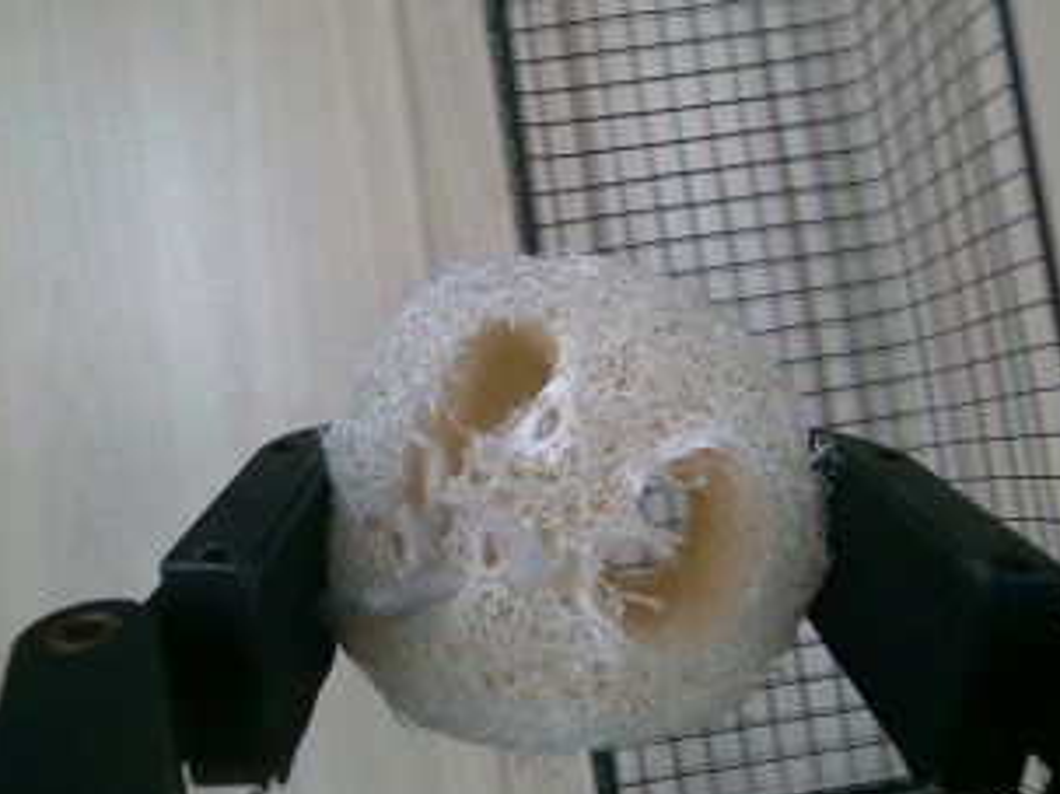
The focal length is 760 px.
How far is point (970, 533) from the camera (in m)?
0.068
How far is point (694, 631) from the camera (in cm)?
7.5
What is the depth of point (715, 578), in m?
0.075
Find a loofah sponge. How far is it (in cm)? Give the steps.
Pixel: (578, 561)
Endpoints: (577, 257), (577, 743)
Apparent size = 743 - 257 = 486 px
True size: about 4.8 cm
Distance from the camera = focal length * true size / apparent size = 760 * 4.8 / 486 = 7.5 cm
